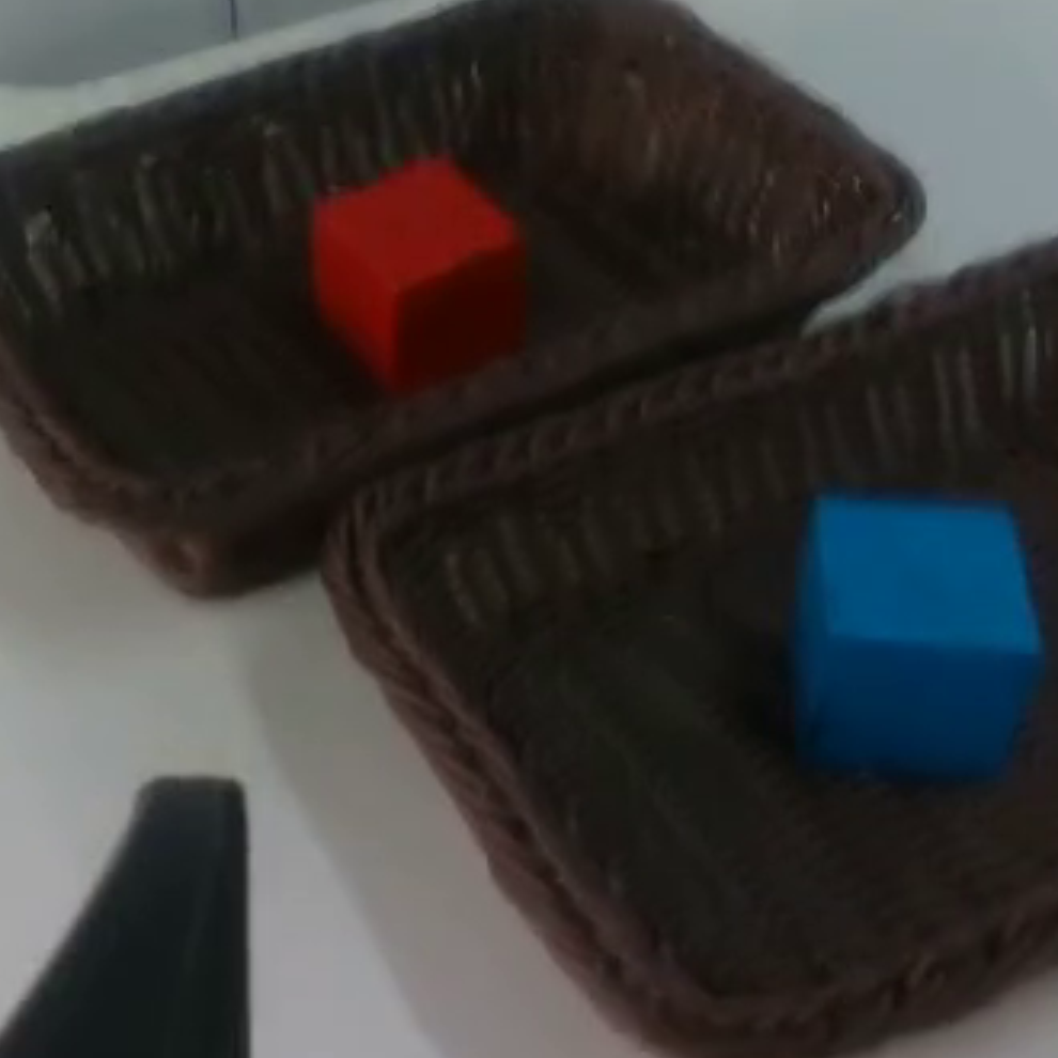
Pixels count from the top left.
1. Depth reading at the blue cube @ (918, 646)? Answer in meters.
0.478
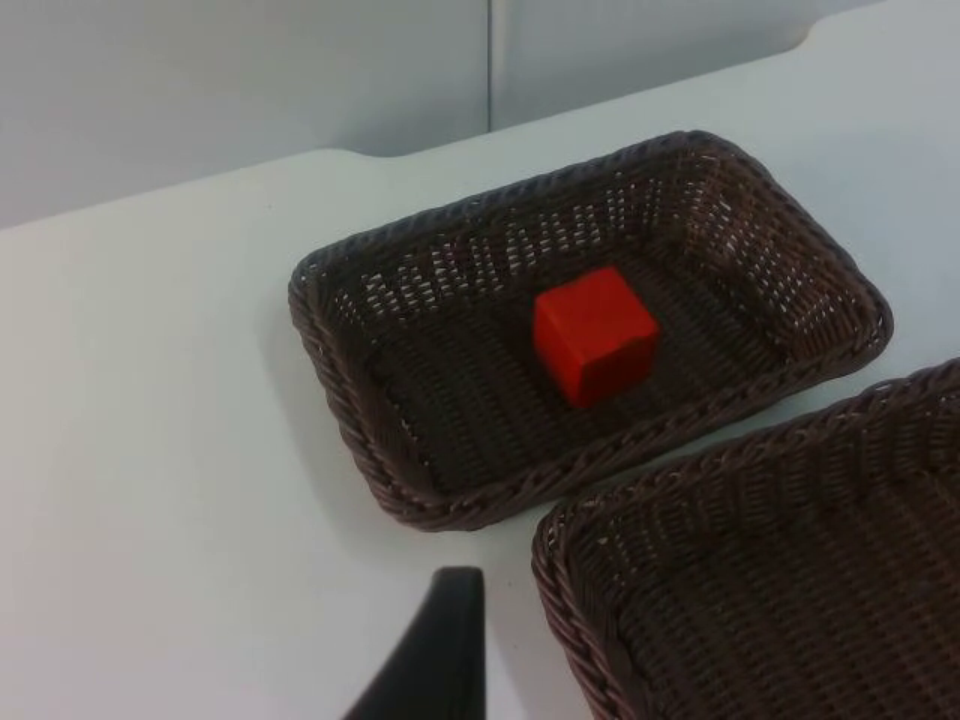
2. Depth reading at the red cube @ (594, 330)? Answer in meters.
0.484
